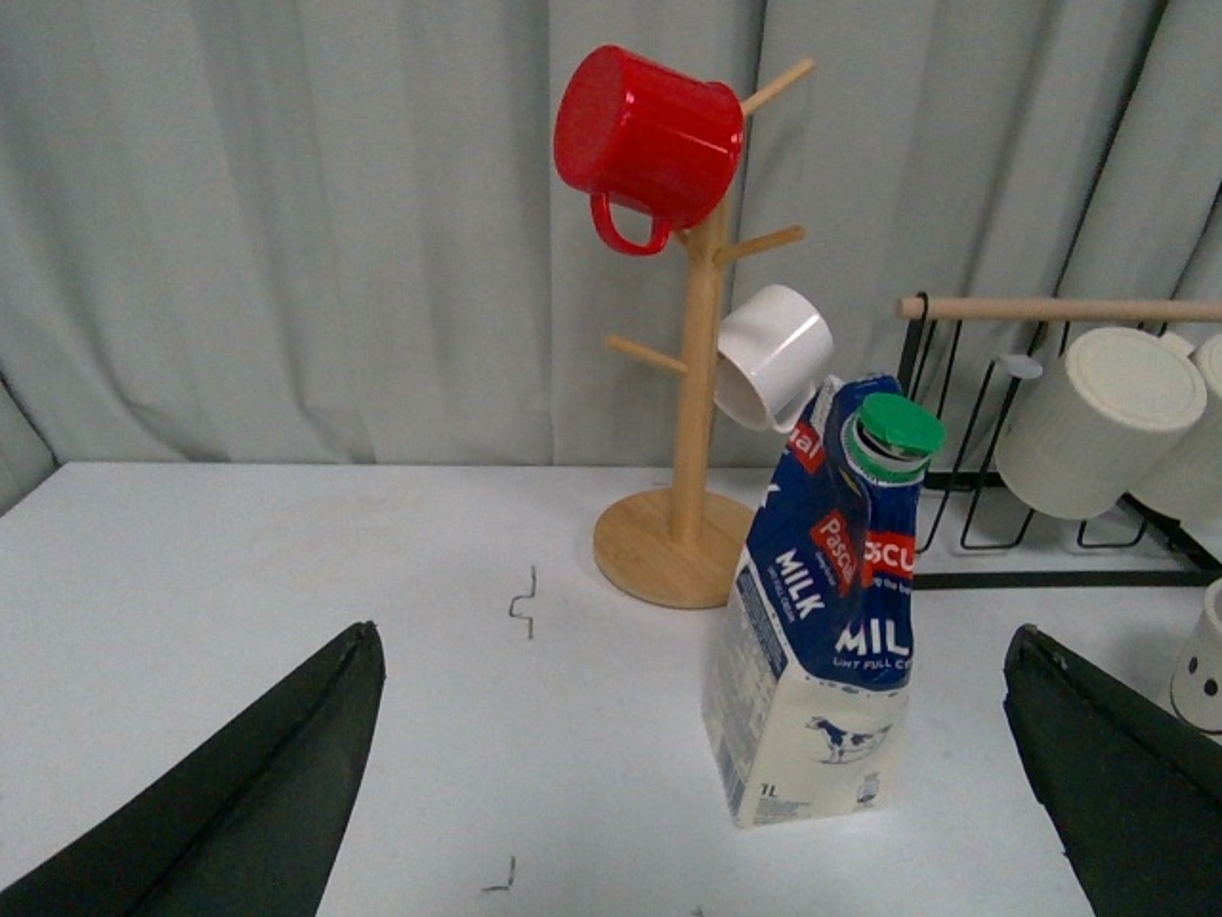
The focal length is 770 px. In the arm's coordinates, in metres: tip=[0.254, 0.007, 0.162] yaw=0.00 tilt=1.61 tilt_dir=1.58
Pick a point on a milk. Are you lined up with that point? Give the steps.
Milk: pixel (821, 612)
Spot straight below the gripper: below the picture
Gap right in the picture ≈ 0.080 m
Gap up in the picture ≈ 0.166 m
Picture right, in the arm's axes = (cos(yaw), sin(yaw)) = (cos(0.00), sin(0.00)) = (1.000, 0.000)
Picture up, in the arm's axes = (-sin(yaw), cos(yaw)) = (0.000, 1.000)
Move = gap right × picture right + gap up × picture up = 0.080 × (1.000, 0.000) + 0.166 × (0.000, 1.000) = (0.080, 0.166) m
New position = tip + move = (0.254, 0.007) + (0.080, 0.166) = (0.334, 0.173) m
Distance to move = √(0.080² + 0.166²) = 0.184 m
Lined up (within 0.02 m)? 0.184 ≥ 0.02, so no
